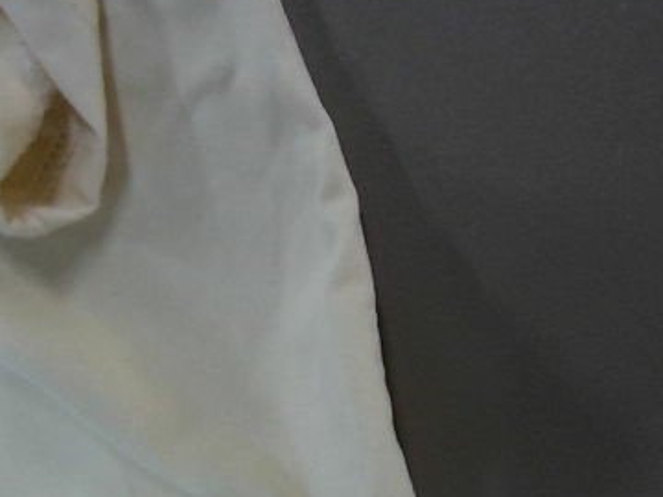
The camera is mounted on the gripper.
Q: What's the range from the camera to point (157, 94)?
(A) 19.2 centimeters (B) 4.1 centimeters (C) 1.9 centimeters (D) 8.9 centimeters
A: (A) 19.2 centimeters
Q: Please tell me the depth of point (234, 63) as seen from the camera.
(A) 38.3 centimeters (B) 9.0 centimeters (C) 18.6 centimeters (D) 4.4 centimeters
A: (C) 18.6 centimeters
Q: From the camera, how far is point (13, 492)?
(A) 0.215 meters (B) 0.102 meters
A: (A) 0.215 meters
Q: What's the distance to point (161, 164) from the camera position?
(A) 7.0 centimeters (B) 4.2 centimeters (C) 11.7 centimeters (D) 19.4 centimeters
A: (D) 19.4 centimeters
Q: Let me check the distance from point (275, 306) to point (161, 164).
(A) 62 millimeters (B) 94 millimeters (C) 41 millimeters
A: (C) 41 millimeters
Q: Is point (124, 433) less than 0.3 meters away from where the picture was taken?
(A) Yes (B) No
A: (A) Yes
